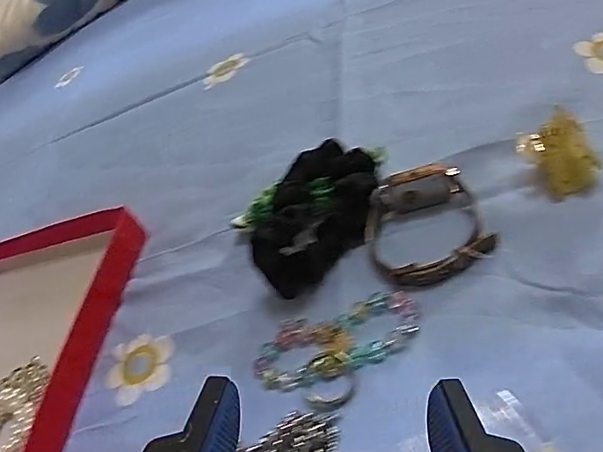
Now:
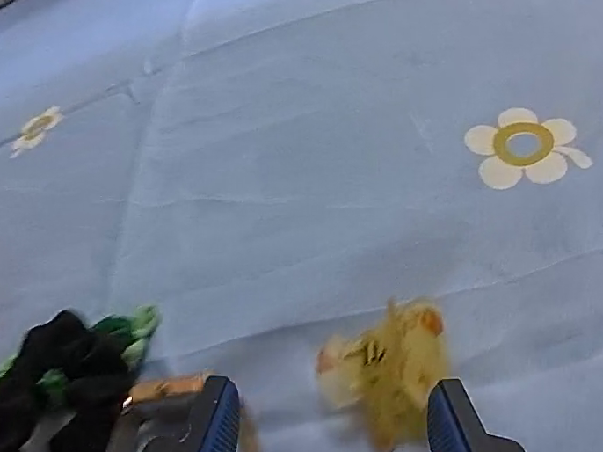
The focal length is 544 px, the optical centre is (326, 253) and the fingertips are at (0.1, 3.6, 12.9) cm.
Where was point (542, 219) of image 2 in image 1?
out of view
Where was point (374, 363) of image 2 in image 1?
[552, 136]
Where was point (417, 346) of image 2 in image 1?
[574, 128]
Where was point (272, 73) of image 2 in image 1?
[431, 20]
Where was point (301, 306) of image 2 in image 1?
[488, 136]
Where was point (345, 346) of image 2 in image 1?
[531, 137]
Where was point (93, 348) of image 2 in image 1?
[355, 158]
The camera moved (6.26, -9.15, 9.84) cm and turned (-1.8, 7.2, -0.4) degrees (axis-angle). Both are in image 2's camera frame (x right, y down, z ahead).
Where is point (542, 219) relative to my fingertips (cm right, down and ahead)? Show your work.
Match in image 1: out of view, so can't triangulate
Estimated depth ≈ 18.4 cm
Right of the camera ≈ 7.7 cm
Down from the camera ≈ -1.2 cm
From the fingertips = (right, down, depth) - fingertips = (7.7, -1.2, 18.4) - (0.1, 3.6, 12.9) = (7.6, -4.8, 5.5) cm
Is that point where the fingertips would close? no
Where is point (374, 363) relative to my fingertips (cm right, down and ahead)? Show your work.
Match in image 1: (552, 136)
Lens distortion: significant, but it mostly cancels in the depth
Without the rotation = (552, 136) rotated by (1.8, -7.2, 0.4) degrees = (478, 125)
Disparity in y = 125 - 363 = -238 px
Pixels from centre = 125 - 253 = -128 px
Depth = (focal length * move down - pixels from centre * move ahead) / disparity = (544 * (-9.15) - (-128) * 9.84) / (-238) = (-4977.6 - (-1259.52)) / (-238) = -3718.08 / (-238) = 15.6 cm
Right of the camera = (x - centre x) * depth / focal length = (374 - 326) * 15.6 / 544 = 1.4 cm
Down from the camera = (y - centre y) * depth / focal length = (363 - 253) * 15.6 / 544 = 3.2 cm
From the fingertips = (right, down, depth) - fingertips = (1.4, 3.2, 15.6) - (0.1, 3.6, 12.9) = (1.3, -0.4, 2.7) cm
Is that point where the fingertips would close? no
